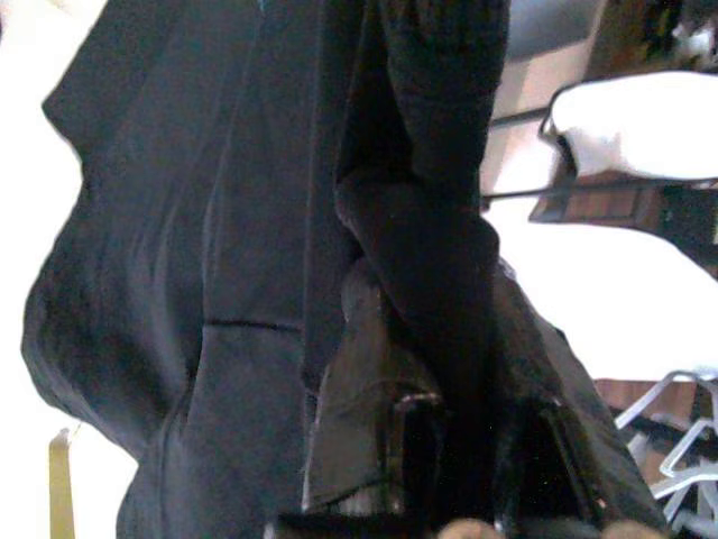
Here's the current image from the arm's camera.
<question>Need depth of the surface at (x=316, y=243) from the camera.
A) 10.7 cm
B) 22.2 cm</question>
<answer>A</answer>
<question>Depth estimate for the surface at (x=500, y=521), please.
A) 6.0 cm
B) 11.4 cm</question>
<answer>A</answer>
<question>Say the depth of the surface at (x=364, y=162).
A) 8.7 cm
B) 4.3 cm</question>
<answer>A</answer>
<question>The surface at (x=552, y=334) and the surface at (x=448, y=375): distance?
A) 6.1 cm
B) 3.3 cm
C) 1.8 cm</question>
<answer>C</answer>
<question>what is distance of the surface at (x=597, y=395) to the camera
A) 6.3 cm
B) 4.3 cm</question>
<answer>A</answer>
<question>Estimate how far from the lens the surface at (x=552, y=334) is.
A) 4.3 cm
B) 6.7 cm</question>
<answer>B</answer>
<question>Is the surface at (x=452, y=281) at less than 3 cm from the camera?
A) Yes
B) No</question>
<answer>B</answer>
